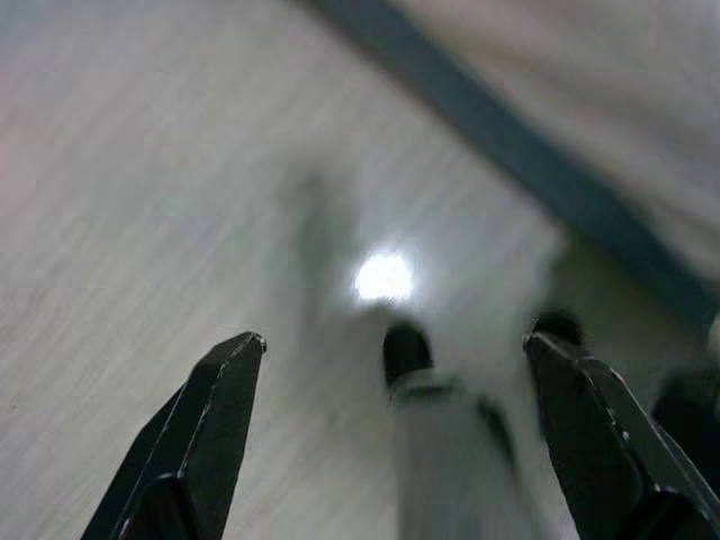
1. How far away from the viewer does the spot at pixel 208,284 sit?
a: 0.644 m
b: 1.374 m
a
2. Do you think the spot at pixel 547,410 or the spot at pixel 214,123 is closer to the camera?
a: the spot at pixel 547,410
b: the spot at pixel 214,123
a
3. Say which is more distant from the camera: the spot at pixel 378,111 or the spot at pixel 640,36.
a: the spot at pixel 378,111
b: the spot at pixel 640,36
a
